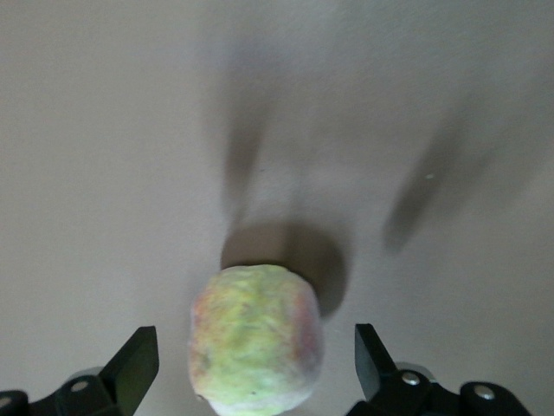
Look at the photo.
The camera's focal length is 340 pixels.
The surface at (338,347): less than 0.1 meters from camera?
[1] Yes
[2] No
2
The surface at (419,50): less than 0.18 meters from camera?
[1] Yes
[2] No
1
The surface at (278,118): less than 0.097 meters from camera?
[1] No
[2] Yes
1
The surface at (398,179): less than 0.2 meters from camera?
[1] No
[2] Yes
2
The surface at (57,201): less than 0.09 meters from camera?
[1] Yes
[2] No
2
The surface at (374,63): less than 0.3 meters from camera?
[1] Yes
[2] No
1
